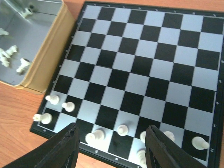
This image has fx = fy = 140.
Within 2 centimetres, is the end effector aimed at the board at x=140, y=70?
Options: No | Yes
No
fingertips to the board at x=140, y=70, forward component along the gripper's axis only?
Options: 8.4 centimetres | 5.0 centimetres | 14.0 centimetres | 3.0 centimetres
14.0 centimetres
